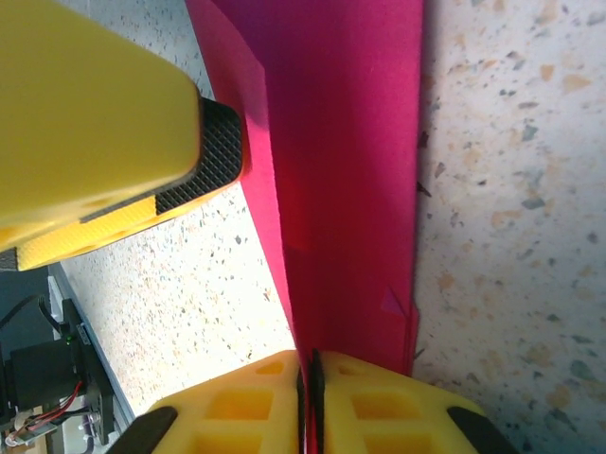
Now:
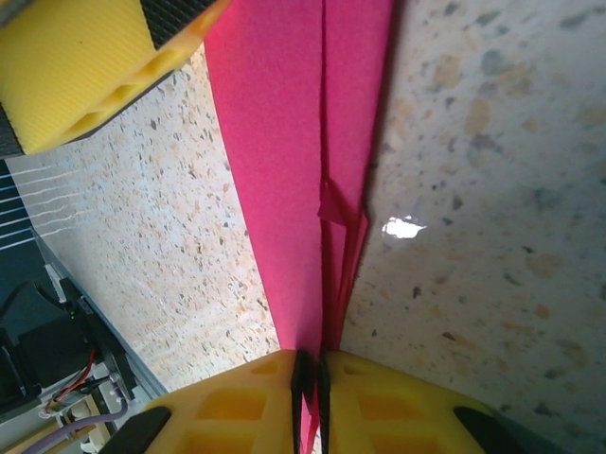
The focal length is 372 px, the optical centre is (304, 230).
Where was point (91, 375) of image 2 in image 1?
[69, 407]
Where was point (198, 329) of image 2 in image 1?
hidden
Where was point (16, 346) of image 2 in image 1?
[6, 362]
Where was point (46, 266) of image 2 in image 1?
[49, 278]
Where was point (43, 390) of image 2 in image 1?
[18, 413]
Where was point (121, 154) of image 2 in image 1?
[191, 241]
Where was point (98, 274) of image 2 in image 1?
[114, 315]
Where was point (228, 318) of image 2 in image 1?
hidden
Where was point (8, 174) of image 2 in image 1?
hidden
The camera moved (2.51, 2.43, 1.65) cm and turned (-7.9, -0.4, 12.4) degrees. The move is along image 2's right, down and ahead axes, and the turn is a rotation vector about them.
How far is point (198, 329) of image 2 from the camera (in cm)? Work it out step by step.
Match in image 1: hidden, so can't triangulate
Depth: about 16.2 cm
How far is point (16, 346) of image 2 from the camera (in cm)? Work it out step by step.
Match in image 1: (6, 362)
Lens distortion: small
Without the rotation = (6, 362) rotated by (7.9, 0.4, -12.4) degrees = (52, 363)
Disparity in x = 52 - 16 = 36 px
Pixels from centre = 52 - 304 = -252 px
Depth = (focal length * move right - pixels from centre * move ahead) / disparity = (372 * 2.51 - (-252) * 1.65) / 36 = (933.72 - (-415.8)) / 36 = 1349.52 / 36 = 37.5 cm
